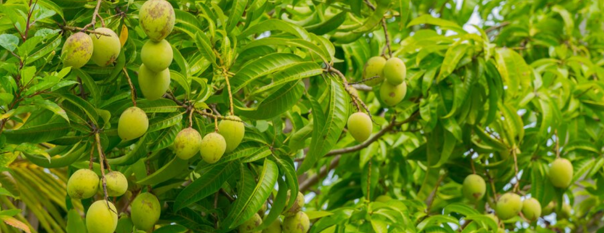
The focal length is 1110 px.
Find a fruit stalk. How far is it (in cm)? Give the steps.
Position in the image: (103, 169)
Edges: (97, 132), (111, 210)
Size in the image = √((111 − 97)² + (210 − 132)²) = 79 px
Real size ≈ 17.4 cm
Distance from the camera = focal length × real size / size in the image = 1110 × 17.4 / 79 = 244.5 cm
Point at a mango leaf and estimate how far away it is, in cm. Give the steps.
Position in the image: (327, 124)
Edges: (302, 172), (341, 85)
Size in the image = √((341 − 302)² + (172 − 85)²) = 95 px
Real size ≈ 23.6 cm
Distance from the camera = focal length × real size / size in the image = 1110 × 23.6 / 95 = 275.7 cm
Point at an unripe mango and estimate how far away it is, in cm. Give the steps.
Position in the image: (105, 47)
Edges: (104, 66), (106, 28)
Size in the image = √((106 − 104)² + (66 − 28)²) = 38 px
Real size ≈ 8.5 cm
Distance from the camera = focal length × real size / size in the image = 1110 × 8.5 / 38 = 248.3 cm
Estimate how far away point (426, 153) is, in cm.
386.0
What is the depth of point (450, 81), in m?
3.69
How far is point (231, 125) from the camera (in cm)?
257.0
